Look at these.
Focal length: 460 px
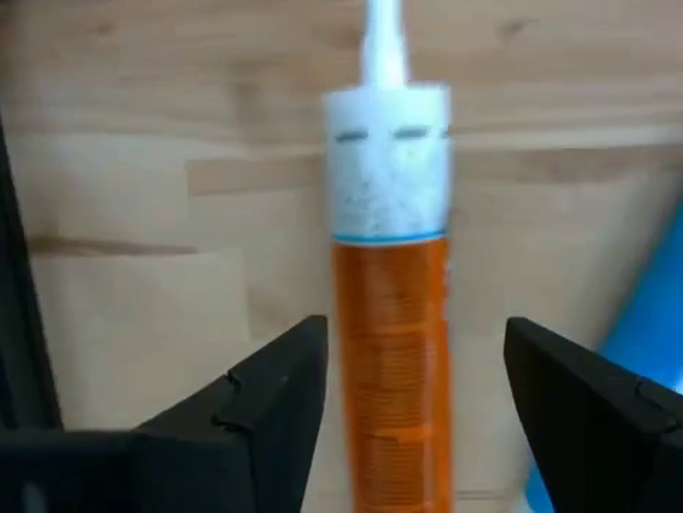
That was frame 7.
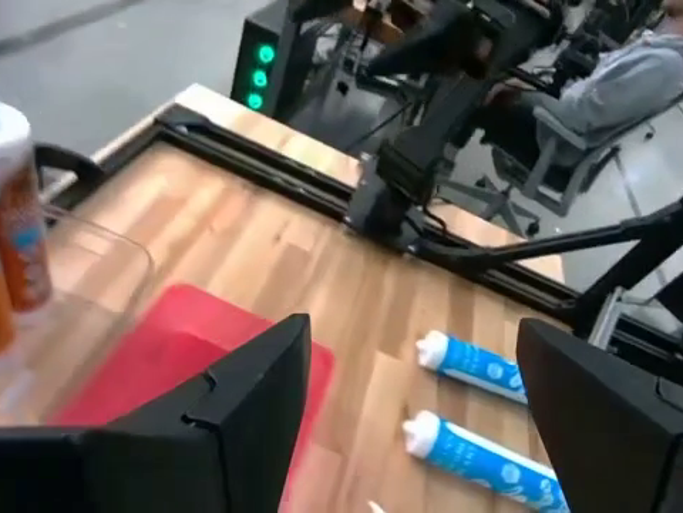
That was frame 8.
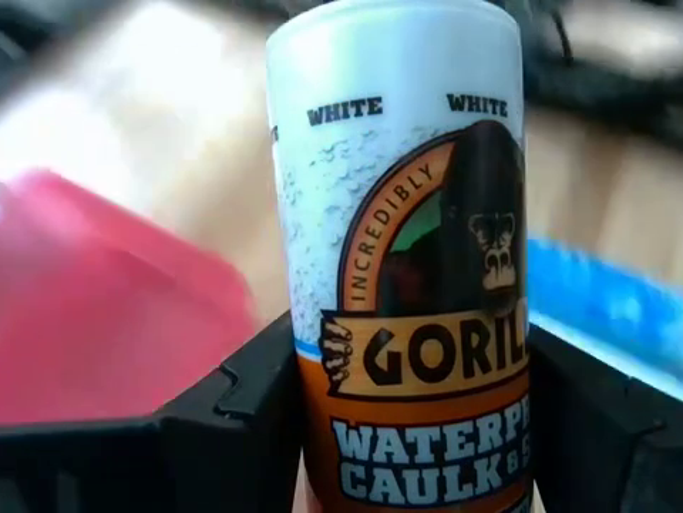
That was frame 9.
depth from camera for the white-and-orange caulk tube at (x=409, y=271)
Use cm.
7 cm
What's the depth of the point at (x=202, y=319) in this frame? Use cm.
34 cm
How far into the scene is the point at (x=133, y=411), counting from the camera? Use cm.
31 cm
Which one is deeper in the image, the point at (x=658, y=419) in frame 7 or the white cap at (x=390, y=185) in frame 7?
The white cap at (x=390, y=185) in frame 7
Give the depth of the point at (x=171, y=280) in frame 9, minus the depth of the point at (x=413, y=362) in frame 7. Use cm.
18 cm
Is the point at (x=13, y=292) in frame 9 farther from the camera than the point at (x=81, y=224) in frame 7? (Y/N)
Y
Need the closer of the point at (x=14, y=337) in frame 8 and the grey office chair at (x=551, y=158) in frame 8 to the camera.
The point at (x=14, y=337) in frame 8
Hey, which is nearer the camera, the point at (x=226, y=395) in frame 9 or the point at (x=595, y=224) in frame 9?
The point at (x=226, y=395) in frame 9
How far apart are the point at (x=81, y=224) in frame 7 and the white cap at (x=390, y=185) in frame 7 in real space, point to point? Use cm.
16 cm
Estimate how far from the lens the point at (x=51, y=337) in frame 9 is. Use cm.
34 cm
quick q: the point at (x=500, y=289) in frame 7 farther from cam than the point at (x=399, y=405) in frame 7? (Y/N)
Y
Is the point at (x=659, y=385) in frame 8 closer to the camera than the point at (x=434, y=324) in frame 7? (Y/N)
Y
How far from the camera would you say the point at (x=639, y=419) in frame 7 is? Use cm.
6 cm
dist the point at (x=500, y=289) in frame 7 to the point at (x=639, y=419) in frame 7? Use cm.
17 cm
